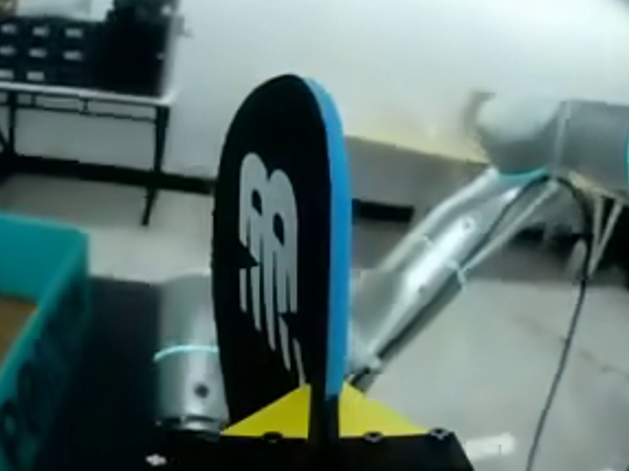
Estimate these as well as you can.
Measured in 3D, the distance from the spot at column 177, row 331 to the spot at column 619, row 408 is 2.39 m.
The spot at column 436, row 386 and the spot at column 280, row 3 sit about 2.33 m from each other.
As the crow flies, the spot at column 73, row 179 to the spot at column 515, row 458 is 3.09 m.
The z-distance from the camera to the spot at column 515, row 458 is 1.57 m.
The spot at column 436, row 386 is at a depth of 1.93 m.
